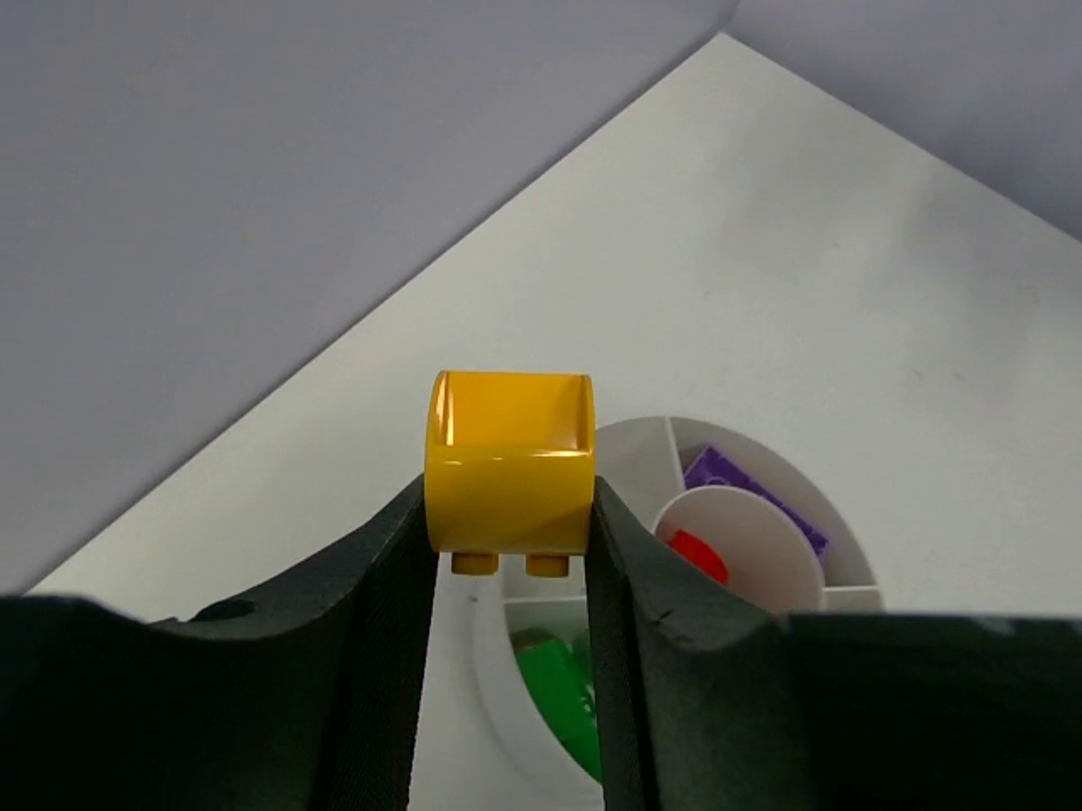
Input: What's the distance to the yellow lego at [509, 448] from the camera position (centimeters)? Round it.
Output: 12 cm
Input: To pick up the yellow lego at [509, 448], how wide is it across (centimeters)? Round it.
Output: 3 cm
